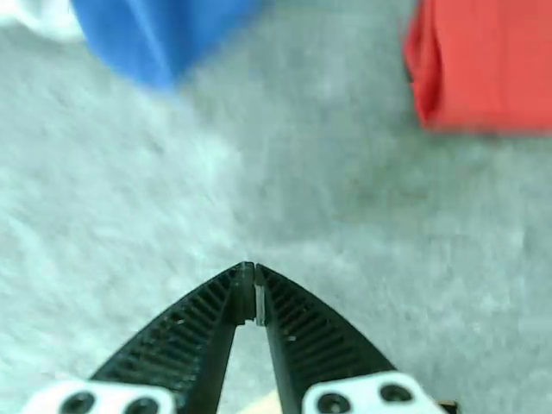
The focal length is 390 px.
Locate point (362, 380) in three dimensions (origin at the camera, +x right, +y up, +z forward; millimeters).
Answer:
(19, -35, 77)

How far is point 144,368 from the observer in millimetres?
84

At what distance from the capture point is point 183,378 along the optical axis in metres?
0.082

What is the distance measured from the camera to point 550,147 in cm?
13.7

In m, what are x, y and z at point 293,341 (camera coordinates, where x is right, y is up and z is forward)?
(0.006, -0.032, 0.092)

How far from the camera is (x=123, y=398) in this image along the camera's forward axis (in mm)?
74

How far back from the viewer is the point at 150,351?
0.293ft

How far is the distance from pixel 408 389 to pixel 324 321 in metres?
0.027

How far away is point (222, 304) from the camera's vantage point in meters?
0.107

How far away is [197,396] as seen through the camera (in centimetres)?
8.1

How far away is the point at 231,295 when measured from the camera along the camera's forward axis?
114mm

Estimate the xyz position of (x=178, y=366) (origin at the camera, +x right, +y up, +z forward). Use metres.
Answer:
(-0.019, -0.035, 0.085)

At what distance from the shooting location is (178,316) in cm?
10.2
